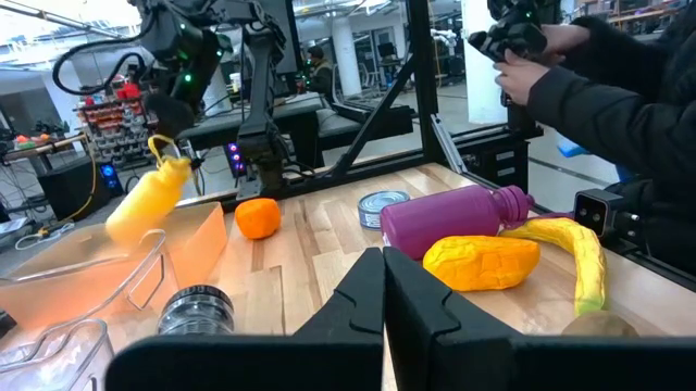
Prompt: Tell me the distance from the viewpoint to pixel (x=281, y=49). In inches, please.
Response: 31.9

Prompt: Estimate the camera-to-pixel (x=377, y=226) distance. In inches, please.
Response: 21.0

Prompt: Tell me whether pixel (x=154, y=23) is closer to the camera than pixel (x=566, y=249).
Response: no

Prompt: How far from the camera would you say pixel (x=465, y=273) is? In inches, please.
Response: 13.7

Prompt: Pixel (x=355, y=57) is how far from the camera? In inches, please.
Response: 161.1

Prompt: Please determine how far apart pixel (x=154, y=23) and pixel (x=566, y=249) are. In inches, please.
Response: 23.7

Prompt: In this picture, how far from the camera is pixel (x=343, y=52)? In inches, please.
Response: 159.0

